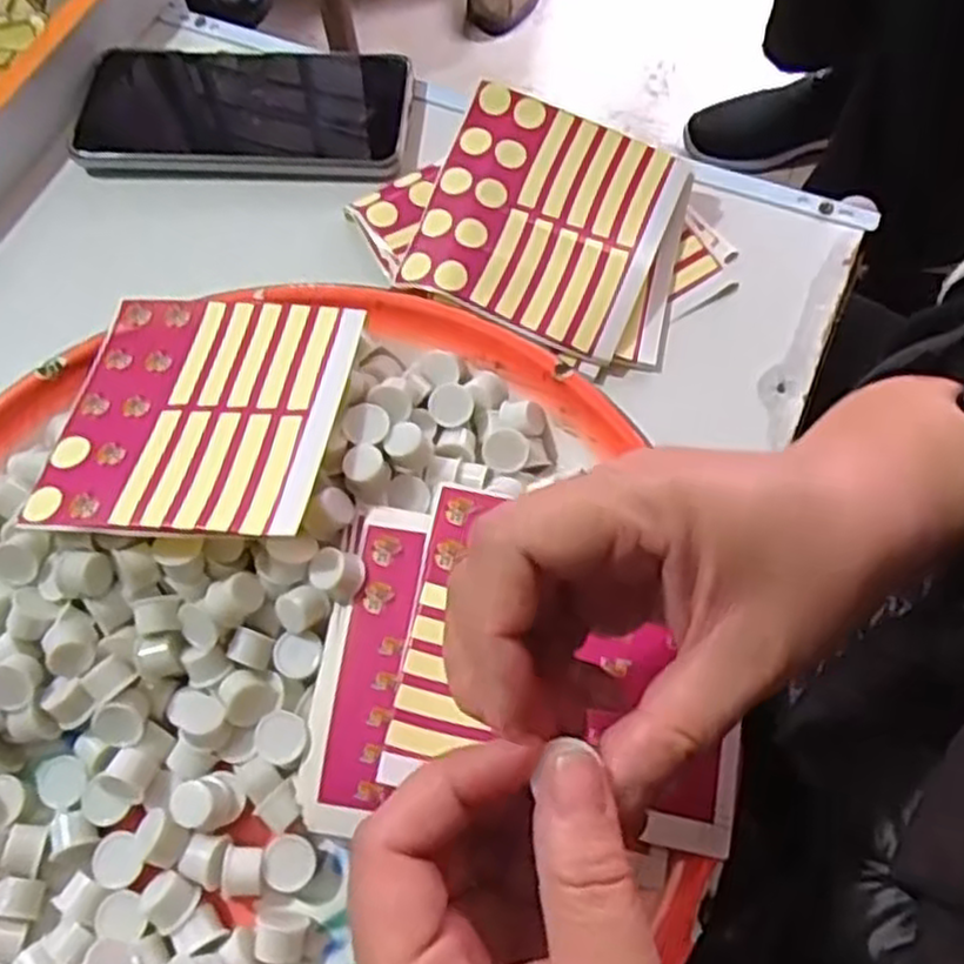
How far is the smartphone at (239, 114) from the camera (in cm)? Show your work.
Opposite edges: (80, 112), (407, 118)
True size across the view ≈ 16.6 cm
Size in pixels = √((407 - 80)² + (118 - 112)²) = 327 px
Focal length ≈ 860 px
Depth = focal length · true size / size in pixels = 860 · 16.6 / 327 = 43.7 cm
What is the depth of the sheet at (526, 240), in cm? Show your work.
Opposite edges: (436, 176), (650, 266)
True size across the view ≈ 10.2 cm
Size in pixels = √((650 - 436)² + (266 - 176)²) = 232 px
Depth = focal length · true size / size in pixels = 860 · 10.2 / 232 = 37.8 cm
